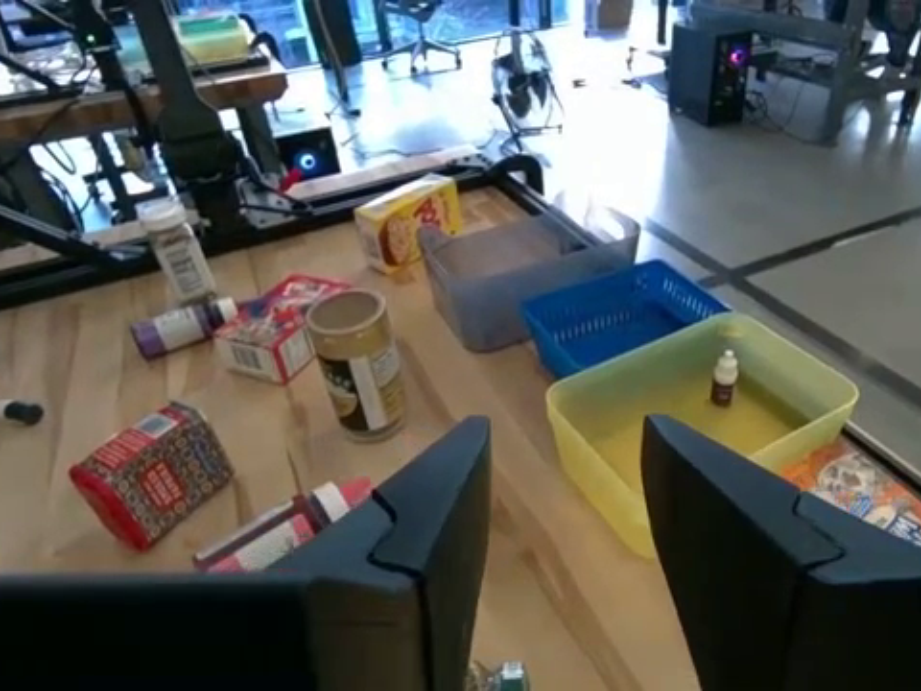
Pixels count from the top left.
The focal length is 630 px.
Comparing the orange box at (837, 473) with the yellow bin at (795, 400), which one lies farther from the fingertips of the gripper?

yellow bin

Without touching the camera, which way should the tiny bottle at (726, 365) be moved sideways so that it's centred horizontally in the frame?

left

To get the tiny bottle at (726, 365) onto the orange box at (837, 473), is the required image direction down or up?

down

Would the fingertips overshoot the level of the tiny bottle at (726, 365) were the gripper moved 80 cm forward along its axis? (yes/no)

yes

